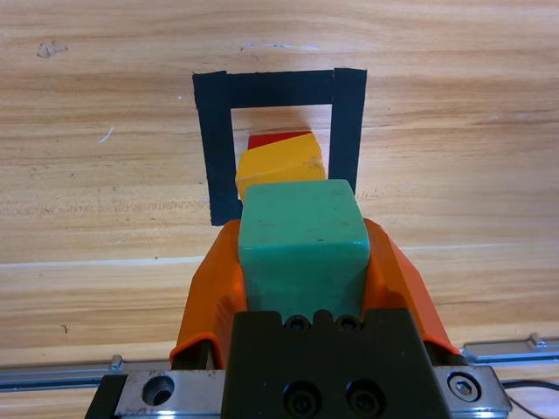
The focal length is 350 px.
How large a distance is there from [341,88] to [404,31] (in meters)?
0.046

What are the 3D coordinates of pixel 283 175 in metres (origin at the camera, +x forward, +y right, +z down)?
(0.148, 0.002, -0.016)

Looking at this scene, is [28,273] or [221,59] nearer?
[221,59]

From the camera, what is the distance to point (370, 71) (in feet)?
0.665

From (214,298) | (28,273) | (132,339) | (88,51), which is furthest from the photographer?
(132,339)

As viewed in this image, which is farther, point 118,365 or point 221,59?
point 118,365

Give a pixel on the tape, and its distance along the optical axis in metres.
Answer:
(279, 86), 0.205 metres

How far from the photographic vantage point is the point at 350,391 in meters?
0.062

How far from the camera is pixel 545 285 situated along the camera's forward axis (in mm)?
293

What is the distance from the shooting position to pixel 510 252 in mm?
274

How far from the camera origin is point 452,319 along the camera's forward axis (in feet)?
1.008

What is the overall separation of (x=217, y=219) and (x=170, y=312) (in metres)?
0.101

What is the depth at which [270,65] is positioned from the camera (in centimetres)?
19.9

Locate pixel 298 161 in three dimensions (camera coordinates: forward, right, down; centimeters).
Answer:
(14.8, 0.8, -2.2)

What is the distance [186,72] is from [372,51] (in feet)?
0.356

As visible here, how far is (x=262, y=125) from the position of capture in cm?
21.6

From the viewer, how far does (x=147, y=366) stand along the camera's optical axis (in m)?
0.314

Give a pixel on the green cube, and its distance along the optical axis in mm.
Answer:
(301, 240), 103 mm

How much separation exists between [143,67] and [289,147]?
0.338 ft
